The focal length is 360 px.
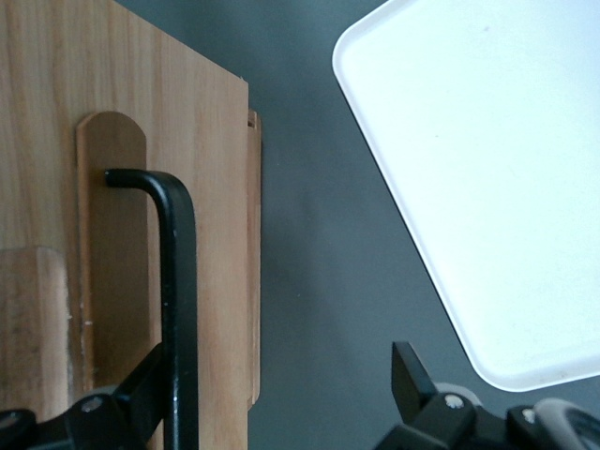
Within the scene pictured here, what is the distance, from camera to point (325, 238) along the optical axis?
39.7 centimetres

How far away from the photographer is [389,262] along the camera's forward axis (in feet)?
1.223

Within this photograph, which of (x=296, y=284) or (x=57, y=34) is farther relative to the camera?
(x=296, y=284)

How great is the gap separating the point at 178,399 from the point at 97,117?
11.1 cm

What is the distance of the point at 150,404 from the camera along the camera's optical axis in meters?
0.117

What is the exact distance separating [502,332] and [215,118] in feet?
1.033

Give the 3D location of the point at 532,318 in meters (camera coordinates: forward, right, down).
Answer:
(0.326, 0.208, 0.085)

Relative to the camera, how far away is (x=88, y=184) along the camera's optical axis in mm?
137

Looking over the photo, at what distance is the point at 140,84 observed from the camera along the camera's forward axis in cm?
16.4

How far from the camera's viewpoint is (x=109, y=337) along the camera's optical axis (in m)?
0.142

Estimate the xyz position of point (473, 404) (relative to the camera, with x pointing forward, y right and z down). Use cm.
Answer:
(9.5, 4.5, 4.7)

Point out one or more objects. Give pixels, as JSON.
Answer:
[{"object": "black wire handle", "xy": [177, 280]}]

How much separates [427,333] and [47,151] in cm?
34.8

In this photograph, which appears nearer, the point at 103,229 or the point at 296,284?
the point at 103,229

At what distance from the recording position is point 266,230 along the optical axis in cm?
42.3

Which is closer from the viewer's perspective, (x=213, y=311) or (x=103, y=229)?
(x=103, y=229)

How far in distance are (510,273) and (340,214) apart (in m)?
0.171

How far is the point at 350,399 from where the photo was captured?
0.402 metres
